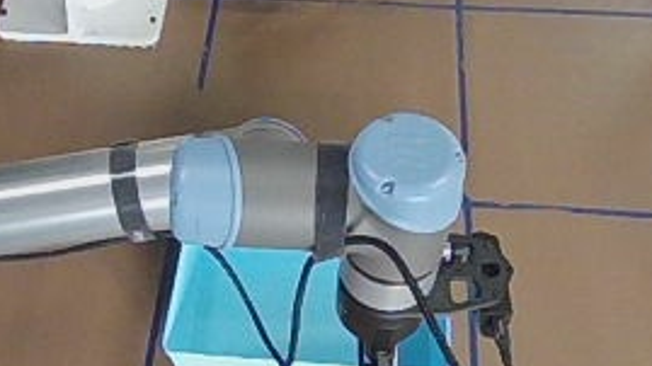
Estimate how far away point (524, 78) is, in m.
1.376
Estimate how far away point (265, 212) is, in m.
0.584
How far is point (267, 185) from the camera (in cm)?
58.1
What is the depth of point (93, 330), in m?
1.123
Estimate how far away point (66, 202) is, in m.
0.713
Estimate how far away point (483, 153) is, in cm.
129.2
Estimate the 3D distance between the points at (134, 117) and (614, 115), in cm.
71.5
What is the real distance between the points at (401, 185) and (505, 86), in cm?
86.8
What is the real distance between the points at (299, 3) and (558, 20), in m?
0.422
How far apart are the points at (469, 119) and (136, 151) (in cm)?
72.5
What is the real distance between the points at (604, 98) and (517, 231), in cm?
29.4
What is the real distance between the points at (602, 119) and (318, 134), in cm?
42.3
